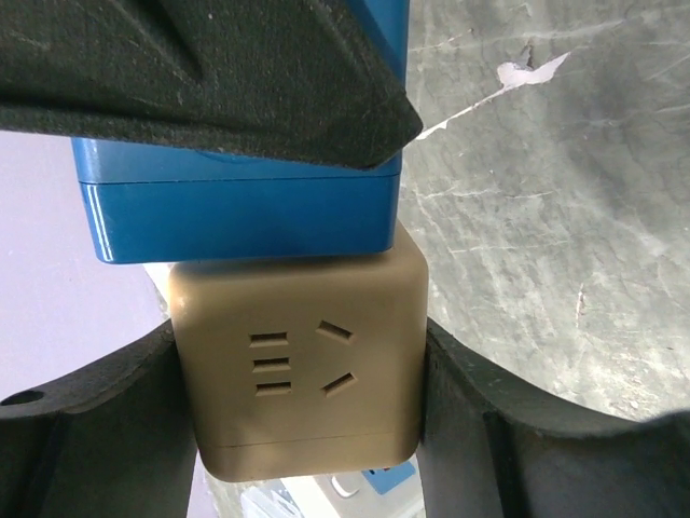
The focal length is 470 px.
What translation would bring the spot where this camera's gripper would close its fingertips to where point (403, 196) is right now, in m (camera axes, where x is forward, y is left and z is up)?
(0.127, -0.044, 0.055)

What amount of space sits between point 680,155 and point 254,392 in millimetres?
173

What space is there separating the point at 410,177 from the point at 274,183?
0.629ft

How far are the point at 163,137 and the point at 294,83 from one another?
0.02 m

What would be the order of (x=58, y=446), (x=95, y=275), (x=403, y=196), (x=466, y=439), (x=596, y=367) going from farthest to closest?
(x=95, y=275) → (x=403, y=196) → (x=596, y=367) → (x=466, y=439) → (x=58, y=446)

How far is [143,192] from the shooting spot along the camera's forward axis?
86 millimetres

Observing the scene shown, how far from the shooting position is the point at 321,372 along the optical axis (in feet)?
0.34

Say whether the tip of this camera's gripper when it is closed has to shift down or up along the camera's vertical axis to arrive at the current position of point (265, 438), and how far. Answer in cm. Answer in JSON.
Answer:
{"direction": "down", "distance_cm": 2.4}

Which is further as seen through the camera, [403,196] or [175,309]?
[403,196]

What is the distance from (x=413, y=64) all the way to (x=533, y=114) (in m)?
0.08

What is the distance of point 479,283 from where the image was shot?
24.8 cm

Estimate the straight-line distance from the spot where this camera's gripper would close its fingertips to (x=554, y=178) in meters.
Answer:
0.13

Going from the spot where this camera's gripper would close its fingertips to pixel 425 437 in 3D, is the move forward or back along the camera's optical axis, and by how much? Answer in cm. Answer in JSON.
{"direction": "back", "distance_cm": 3.0}

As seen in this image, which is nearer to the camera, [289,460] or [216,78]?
[216,78]

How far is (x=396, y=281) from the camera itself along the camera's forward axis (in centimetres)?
9.7

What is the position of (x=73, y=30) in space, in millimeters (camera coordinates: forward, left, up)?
(62, 37, 31)

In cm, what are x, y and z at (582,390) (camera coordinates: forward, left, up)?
(21.6, -11.0, -6.1)

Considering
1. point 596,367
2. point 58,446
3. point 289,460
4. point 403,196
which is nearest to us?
point 58,446

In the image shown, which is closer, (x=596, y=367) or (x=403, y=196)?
(x=596, y=367)

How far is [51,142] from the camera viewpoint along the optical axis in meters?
0.61

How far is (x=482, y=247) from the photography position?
0.24 meters

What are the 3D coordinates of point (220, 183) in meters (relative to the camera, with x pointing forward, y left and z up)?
(0.087, 0.023, 0.014)

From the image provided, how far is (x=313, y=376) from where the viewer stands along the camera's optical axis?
103mm

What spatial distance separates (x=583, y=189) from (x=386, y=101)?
0.515ft

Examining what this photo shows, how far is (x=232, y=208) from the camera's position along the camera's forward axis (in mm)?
89

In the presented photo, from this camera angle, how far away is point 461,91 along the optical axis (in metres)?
0.23
